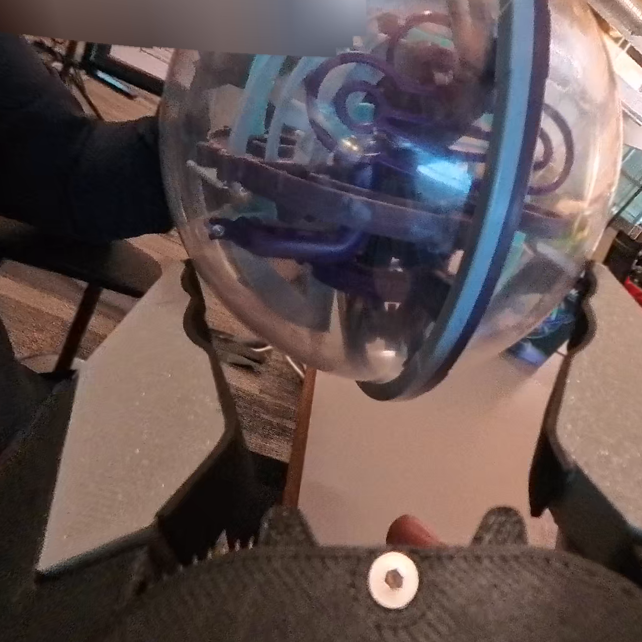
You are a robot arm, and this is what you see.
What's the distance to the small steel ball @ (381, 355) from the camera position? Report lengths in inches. 4.4 in
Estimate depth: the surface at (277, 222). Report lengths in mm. 104 mm
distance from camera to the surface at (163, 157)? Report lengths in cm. 12.2 cm
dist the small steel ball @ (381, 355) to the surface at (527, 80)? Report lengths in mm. 71 mm
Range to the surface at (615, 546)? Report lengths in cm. 5.7 cm
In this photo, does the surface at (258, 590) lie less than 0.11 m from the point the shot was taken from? Yes
